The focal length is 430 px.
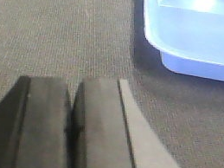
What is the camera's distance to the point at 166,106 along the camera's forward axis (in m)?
0.352

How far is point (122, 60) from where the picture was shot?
15.73 inches

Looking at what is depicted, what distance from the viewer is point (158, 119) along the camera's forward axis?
33.7 cm

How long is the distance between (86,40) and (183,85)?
10.6 centimetres

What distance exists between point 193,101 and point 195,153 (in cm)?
5.9

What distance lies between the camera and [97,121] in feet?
0.313

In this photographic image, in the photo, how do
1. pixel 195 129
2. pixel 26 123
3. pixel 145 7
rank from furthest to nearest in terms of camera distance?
pixel 145 7
pixel 195 129
pixel 26 123

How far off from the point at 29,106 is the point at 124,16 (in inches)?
15.50

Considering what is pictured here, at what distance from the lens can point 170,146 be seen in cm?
31.6

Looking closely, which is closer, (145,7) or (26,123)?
(26,123)

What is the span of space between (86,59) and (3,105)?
0.298 m

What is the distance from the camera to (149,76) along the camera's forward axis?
0.384 metres

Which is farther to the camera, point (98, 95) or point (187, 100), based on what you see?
point (187, 100)

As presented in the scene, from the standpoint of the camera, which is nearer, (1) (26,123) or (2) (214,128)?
(1) (26,123)

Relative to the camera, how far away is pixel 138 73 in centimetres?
38.5

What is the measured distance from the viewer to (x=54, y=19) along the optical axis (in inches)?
17.90

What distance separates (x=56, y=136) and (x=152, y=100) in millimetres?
269

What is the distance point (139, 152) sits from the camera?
0.086 meters

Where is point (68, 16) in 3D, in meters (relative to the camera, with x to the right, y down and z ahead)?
(-0.047, -0.074, 0.466)

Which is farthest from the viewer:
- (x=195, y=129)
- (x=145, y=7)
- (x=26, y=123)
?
(x=145, y=7)

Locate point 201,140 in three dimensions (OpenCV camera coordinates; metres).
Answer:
(0.063, 0.039, 0.326)

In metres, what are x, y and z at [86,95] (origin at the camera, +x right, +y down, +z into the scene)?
(-0.006, 0.003, 0.105)

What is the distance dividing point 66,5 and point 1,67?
0.159m
